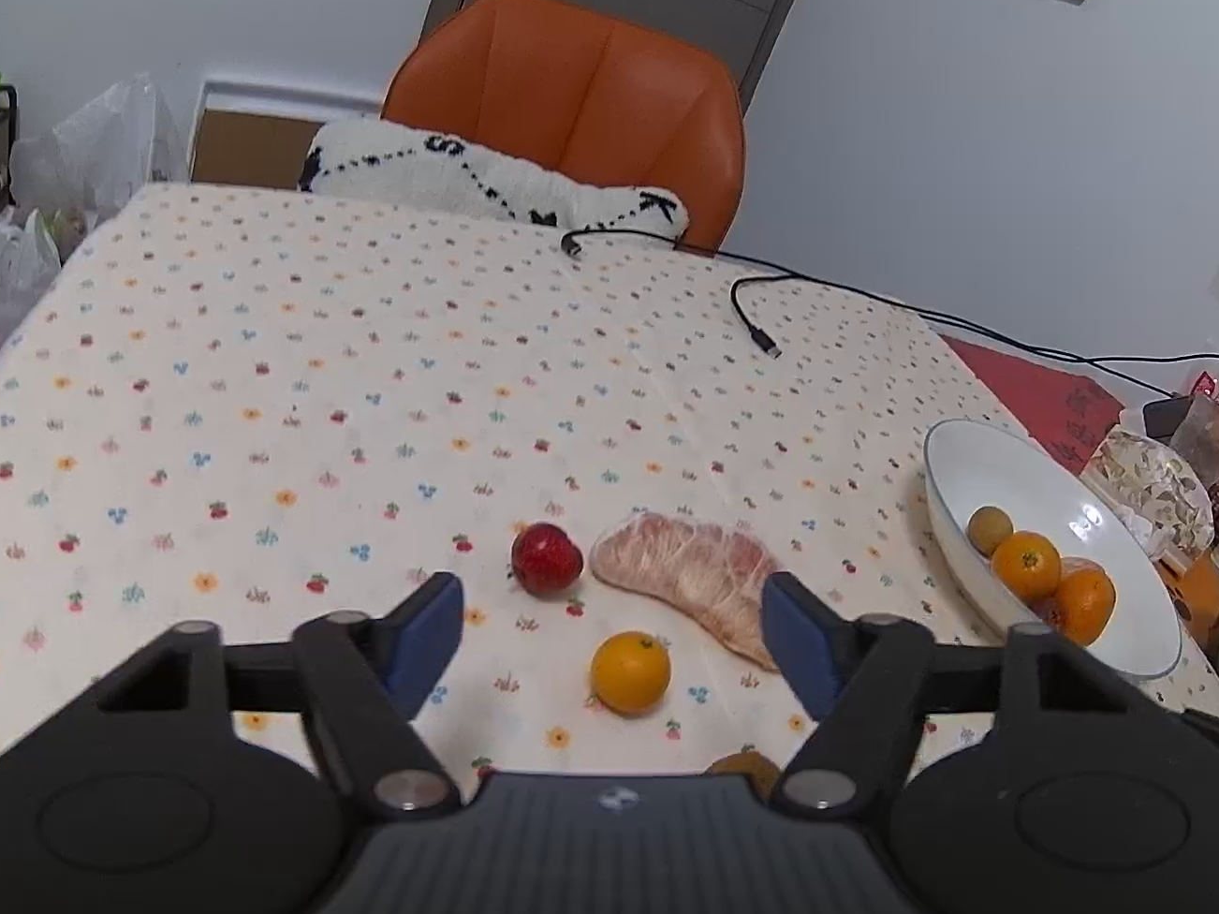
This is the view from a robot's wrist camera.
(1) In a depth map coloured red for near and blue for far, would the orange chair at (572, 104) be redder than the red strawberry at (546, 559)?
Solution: no
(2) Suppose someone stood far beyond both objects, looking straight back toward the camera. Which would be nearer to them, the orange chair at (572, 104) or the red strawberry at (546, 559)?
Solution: the orange chair
